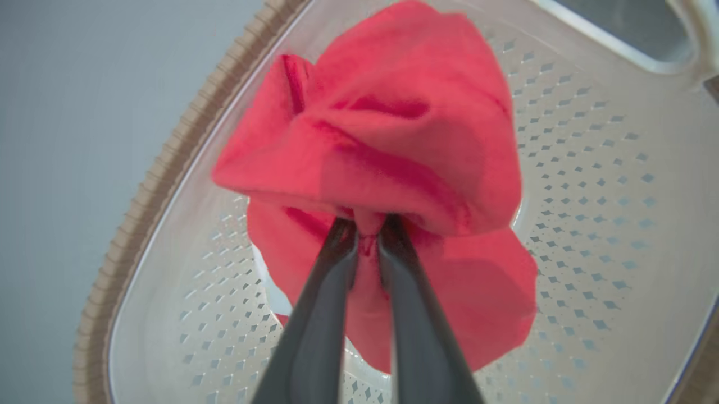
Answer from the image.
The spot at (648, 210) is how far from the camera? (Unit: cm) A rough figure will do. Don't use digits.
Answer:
Fifteen centimetres.
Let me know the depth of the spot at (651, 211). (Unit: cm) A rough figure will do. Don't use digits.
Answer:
Fifteen centimetres.
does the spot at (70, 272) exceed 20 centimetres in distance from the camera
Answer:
Yes.
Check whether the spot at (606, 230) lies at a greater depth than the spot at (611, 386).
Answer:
Yes.
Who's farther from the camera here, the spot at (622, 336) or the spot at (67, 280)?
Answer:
The spot at (67, 280).
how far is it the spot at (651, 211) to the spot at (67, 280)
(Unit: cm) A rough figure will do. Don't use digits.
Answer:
Fifty-two centimetres.
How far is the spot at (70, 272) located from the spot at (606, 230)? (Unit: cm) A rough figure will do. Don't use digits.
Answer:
Fifty centimetres.
